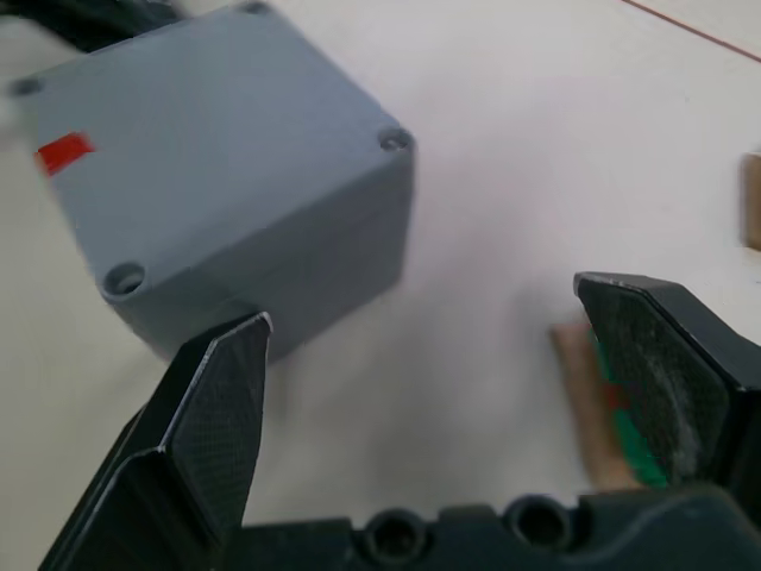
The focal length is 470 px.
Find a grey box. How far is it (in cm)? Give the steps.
Location: (241, 184)
Endpoints: (81, 247), (393, 118)
Span in the image = √((393 − 81)² + (247 − 118)²) = 338 px
Actual span ≈ 6.6 cm
Distance from the camera = focal length × actual span ÷ span in the image = 470 × 6.6 ÷ 338 = 9.2 cm
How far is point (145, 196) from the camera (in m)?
0.087
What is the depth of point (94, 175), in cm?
8.9
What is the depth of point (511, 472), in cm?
11.7
